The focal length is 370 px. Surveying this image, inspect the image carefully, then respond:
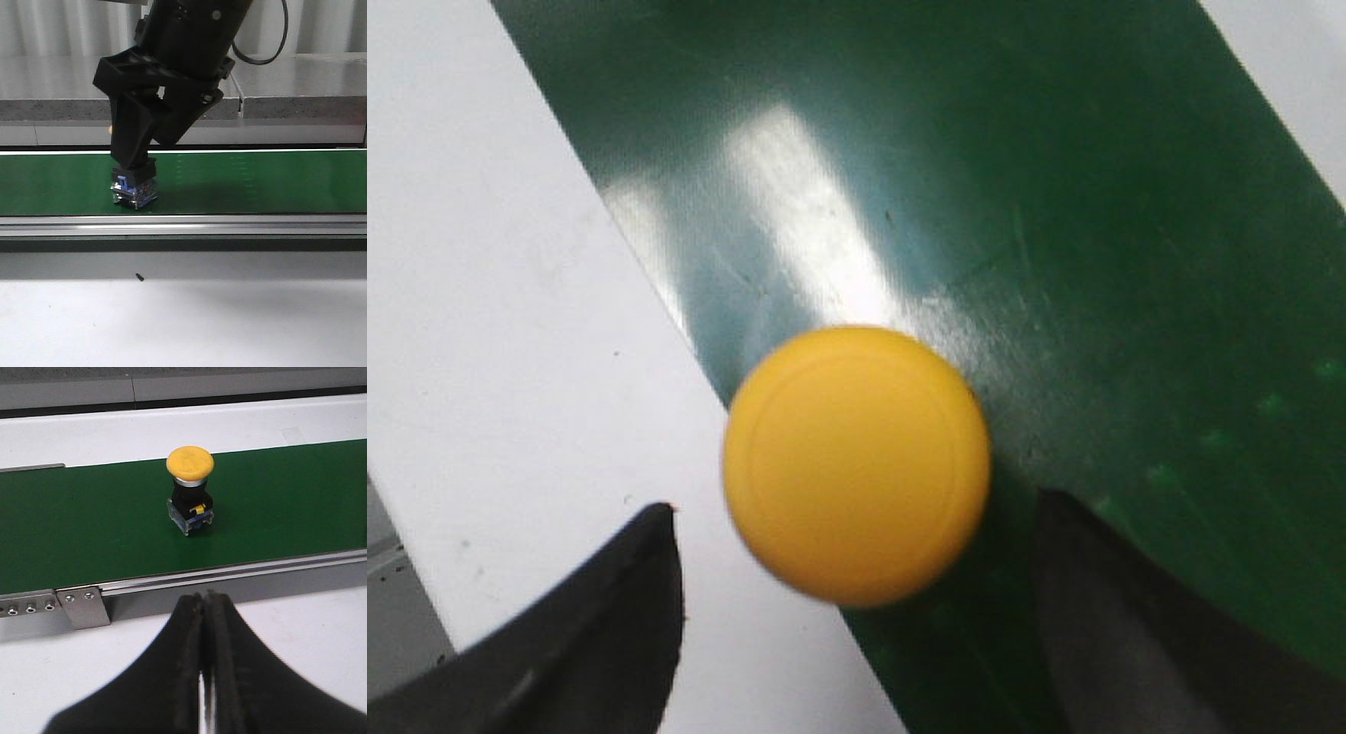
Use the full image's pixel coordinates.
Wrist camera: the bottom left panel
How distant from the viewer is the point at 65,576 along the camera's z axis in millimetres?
321

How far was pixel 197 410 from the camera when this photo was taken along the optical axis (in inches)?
22.65

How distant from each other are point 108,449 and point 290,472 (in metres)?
0.26

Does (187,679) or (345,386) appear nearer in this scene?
(187,679)

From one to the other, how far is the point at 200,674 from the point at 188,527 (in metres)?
0.24

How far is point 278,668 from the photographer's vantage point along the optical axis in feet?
0.25

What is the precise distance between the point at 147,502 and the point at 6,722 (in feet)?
0.73

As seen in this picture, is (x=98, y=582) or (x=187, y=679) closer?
(x=187, y=679)

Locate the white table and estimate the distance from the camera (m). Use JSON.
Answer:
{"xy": [355, 635], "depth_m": 0.358}

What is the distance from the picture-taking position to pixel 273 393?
23.21 inches

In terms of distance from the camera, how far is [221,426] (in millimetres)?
552

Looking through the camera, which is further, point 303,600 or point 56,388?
point 56,388

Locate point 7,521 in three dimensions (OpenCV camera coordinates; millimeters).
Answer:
(-162, -27, 358)

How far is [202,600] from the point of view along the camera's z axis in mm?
117

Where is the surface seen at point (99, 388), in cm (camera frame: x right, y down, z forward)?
(-12.3, -23.8, 55.2)

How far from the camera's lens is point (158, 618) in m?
0.37

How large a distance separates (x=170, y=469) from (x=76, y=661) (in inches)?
7.60

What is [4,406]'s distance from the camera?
1.838 ft
